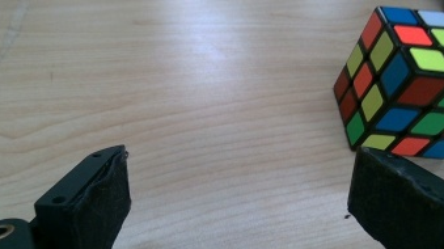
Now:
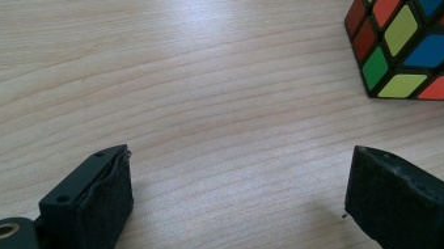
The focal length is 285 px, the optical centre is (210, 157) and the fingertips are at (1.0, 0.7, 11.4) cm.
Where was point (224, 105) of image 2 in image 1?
[234, 151]
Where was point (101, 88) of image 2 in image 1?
[136, 132]
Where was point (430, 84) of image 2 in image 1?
[399, 143]
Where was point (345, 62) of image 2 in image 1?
[333, 121]
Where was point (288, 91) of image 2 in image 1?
[286, 142]
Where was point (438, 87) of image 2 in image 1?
[405, 145]
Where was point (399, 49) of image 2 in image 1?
[371, 117]
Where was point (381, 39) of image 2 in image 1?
[359, 107]
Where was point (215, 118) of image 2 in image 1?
[227, 161]
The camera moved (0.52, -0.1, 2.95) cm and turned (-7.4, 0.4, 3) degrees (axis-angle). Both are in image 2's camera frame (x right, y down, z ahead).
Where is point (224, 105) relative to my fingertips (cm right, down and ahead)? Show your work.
Same point in image 1: (234, 151)
Lens distortion: small
With the camera's turn undone = (234, 151) rotated by (7.4, -0.4, -3) degrees = (231, 113)
Parallax in y = 113 − 105 = 8 px, too small to triangulate
Estimated depth ≈ 12.6 cm
Right of the camera = (x − centre x) × depth / focal length = (224 − 210) × 12.6 / 285 = 0.6 cm
Down from the camera = (y − centre y) × depth / focal length = (105 − 157) × 12.6 / 285 = -2.3 cm
From the fingertips = (right, down, depth) − fingertips = (0.6, -2.3, 12.6) − (1.0, 0.7, 11.4) = (-0.4, -3.0, 1.2) cm
Would closing now pinch that exact spot? no
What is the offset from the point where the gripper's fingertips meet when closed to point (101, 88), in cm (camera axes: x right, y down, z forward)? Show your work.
Same point in image 1: (136, 132)
Lens distortion: small
With the camera's turn undone = (136, 132) rotated by (7.4, -0.4, -3) degrees = (130, 98)
Parallax in x = 130 − 101 = 29 px
Pixels from centre = 130 − 210 = -80 px
Depth = (focal length × move right − pixels from centre × move ahead) / parallax = (285 × 0.52 − (-80) × 2.95) / 29 = (148.2 − (-236)) / 29 = 384.2 / 29 = 13.2 cm
Right of the camera = (x − centre x) × depth / focal length = (101 − 210) × 13.2 / 285 = -5.0 cm
Down from the camera = (y − centre y) × depth / focal length = (88 − 157) × 13.2 / 285 = -3.2 cm
From the fingertips = (right, down, depth) − fingertips = (-5.0, -3.2, 13.2) − (1.0, 0.7, 11.4) = (-6.0, -3.9, 1.8) cm
Would closing now pinch that exact spot? no
